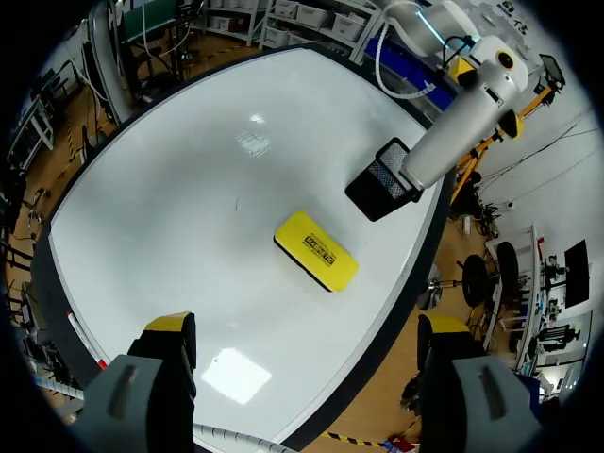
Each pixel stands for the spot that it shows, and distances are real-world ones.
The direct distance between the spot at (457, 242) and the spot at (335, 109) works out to 181 centimetres.
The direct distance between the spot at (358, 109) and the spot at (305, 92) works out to 13 centimetres.
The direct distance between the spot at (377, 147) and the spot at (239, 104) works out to 29 centimetres.
